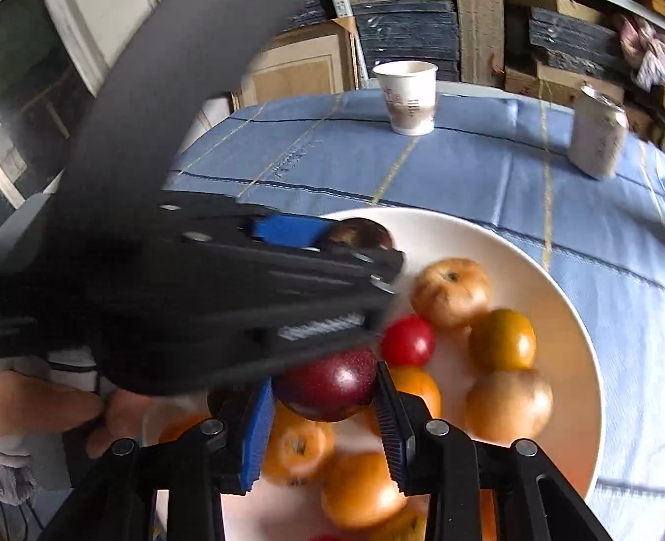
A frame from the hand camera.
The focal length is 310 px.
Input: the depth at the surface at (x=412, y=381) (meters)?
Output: approx. 0.124 meters
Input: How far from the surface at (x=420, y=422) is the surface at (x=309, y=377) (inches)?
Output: approx. 1.6 inches
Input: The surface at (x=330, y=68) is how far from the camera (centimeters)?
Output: approx. 101.0 centimeters
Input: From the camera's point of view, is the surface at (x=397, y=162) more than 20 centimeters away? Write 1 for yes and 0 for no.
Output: 1
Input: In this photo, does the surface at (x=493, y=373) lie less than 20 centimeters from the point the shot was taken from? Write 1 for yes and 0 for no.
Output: 1
